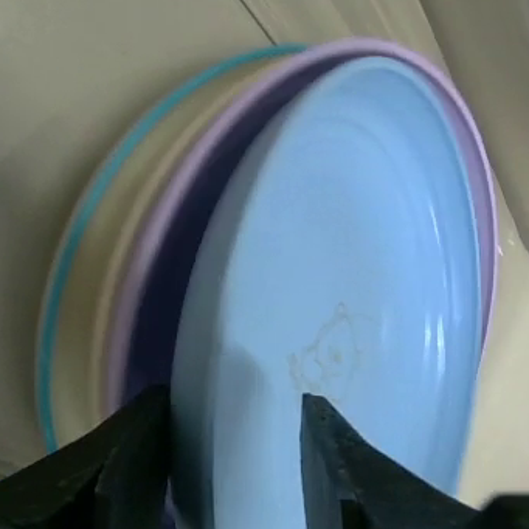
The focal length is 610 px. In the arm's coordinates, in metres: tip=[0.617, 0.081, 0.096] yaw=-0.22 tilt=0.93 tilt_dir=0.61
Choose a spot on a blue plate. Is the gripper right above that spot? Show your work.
Blue plate: pixel (351, 317)
Where the gripper would land: (222, 400)
Error right in the image ~ 0.068 m
Error up in the image ~ 0.009 m
Image right, in the arm's axes = (cos(yaw), sin(yaw)) = (cos(-0.22), sin(-0.22)) = (0.976, -0.218)
Image up, in the arm's axes = (-sin(yaw), cos(yaw)) = (0.218, 0.976)
Move = error right * image right + error up * image up = 0.068 * (0.976, -0.218) + 0.009 * (0.218, 0.976) = (0.068, -0.006) m
Target = tip + move = (0.617, 0.081) + (0.068, -0.006) = (0.685, 0.075) m
Length of the move = sqrt(0.068**2 + (-0.006)**2) = 0.068 m
Lined up (within 0.02 m)? 0.068 >= 0.02, so no
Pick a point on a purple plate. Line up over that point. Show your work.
Purple plate: pixel (149, 317)
Where the gripper would land: (222, 400)
Error right in the image ~ -0.019 m
Error up in the image ~ 0.024 m
Image right, in the arm's axes = (cos(yaw), sin(yaw)) = (cos(-0.22), sin(-0.22)) = (0.976, -0.218)
Image up, in the arm's axes = (-sin(yaw), cos(yaw)) = (0.218, 0.976)
Move = error right * image right + error up * image up = -0.019 * (0.976, -0.218) + 0.024 * (0.218, 0.976) = (-0.013, 0.028) m
Target = tip + move = (0.617, 0.081) + (-0.013, 0.028) = (0.604, 0.109) m
Length of the move = sqrt((-0.013)**2 + 0.028**2) = 0.031 m
Lined up before the move (within 0.02 m)? 0.031 >= 0.02, so no
